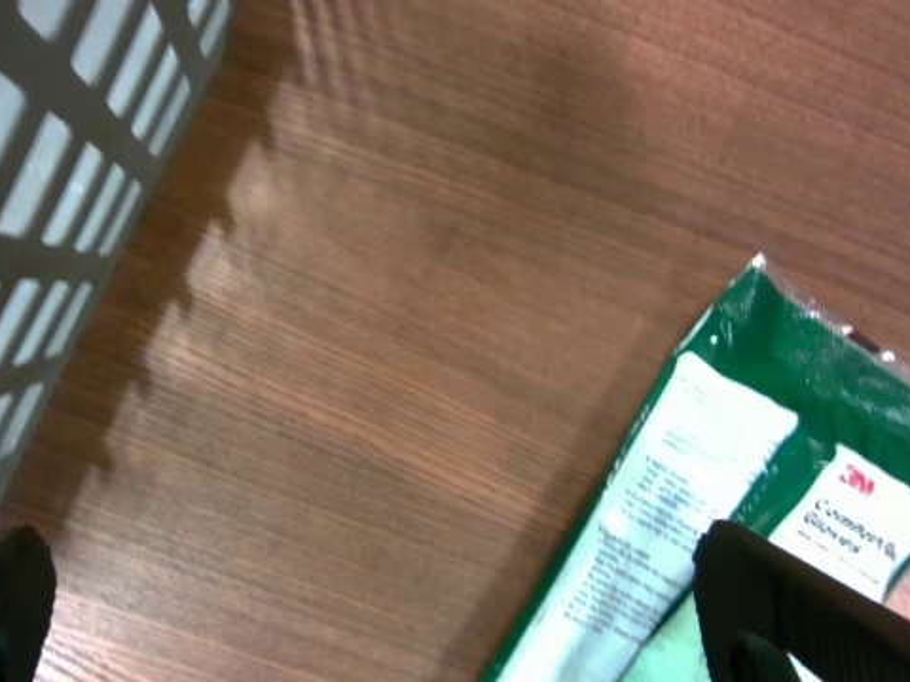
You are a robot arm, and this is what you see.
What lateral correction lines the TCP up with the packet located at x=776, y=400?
My estimate is 16 centimeters to the right.
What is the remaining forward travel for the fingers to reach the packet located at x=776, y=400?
About 14 centimeters.
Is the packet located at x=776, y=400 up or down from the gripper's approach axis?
It's down in the gripper's frame.
